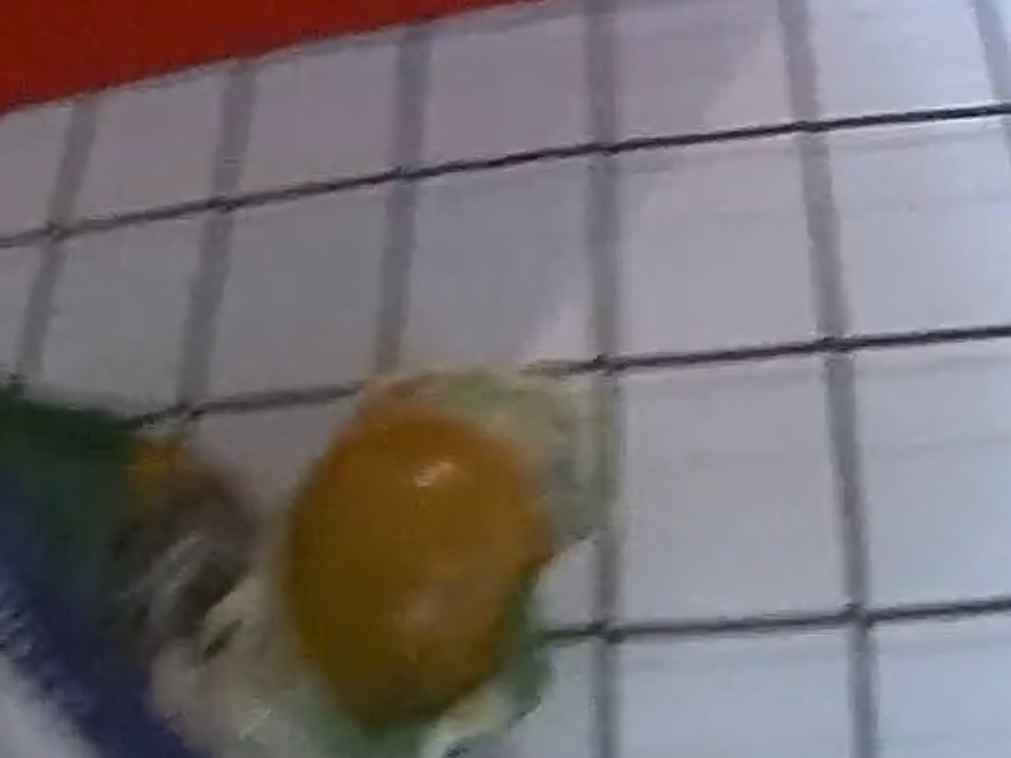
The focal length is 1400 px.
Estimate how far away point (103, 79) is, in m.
0.30
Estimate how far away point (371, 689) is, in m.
0.20
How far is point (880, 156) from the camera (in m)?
0.23
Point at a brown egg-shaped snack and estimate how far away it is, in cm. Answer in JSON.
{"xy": [410, 538], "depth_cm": 20.0}
